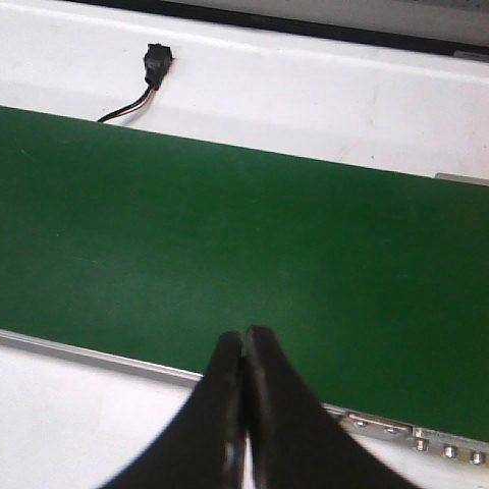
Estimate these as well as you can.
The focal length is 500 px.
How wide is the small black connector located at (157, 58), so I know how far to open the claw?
I'd estimate 22 mm.

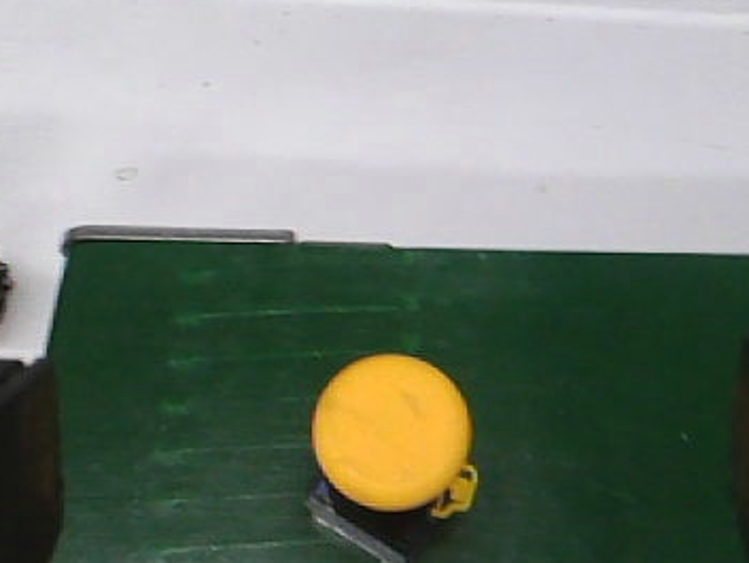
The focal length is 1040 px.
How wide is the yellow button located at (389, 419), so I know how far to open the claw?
I'd estimate 41 mm.

